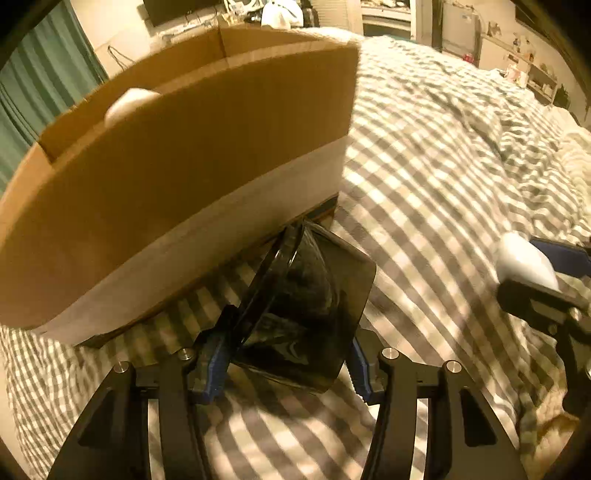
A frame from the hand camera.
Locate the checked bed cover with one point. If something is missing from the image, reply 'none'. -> (424, 185)
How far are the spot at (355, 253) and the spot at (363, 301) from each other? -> 0.9 inches.
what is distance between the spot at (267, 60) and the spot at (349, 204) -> 4.3 inches.
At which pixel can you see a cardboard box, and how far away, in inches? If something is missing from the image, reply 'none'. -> (177, 177), 2.4 inches
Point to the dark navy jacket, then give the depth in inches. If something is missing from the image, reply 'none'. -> none
